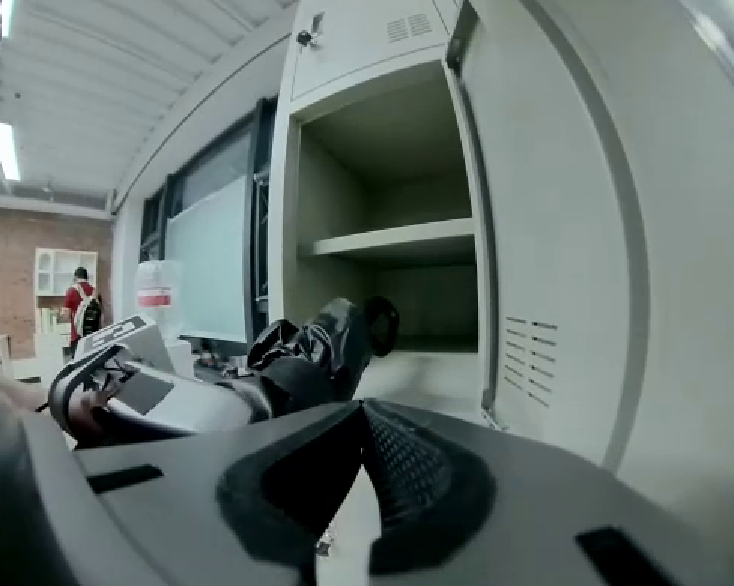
Need to know the nearer one: pixel [337, 232] or pixel [272, 428]. pixel [272, 428]
Find which of pixel [176, 274] and pixel [376, 160] lies farther from the camera. pixel [176, 274]
Who's closer to the camera, pixel [412, 437] or pixel [262, 92]? pixel [412, 437]
Camera-to-pixel [288, 178] range? (in cm) 29.8 centimetres
How far does pixel [262, 92] sit from pixel [337, 232]? (in cm) 168.8 centimetres
Taking depth into account, what's the distance between pixel [176, 274] and pixel [272, 428]? (in cm) 145.3 centimetres
